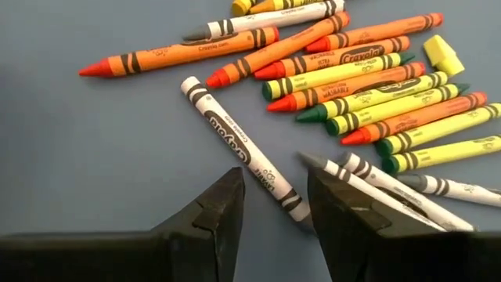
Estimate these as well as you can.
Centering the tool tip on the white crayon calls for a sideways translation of 1.6 cm to the left.
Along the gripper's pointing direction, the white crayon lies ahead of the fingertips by 0.6 cm.
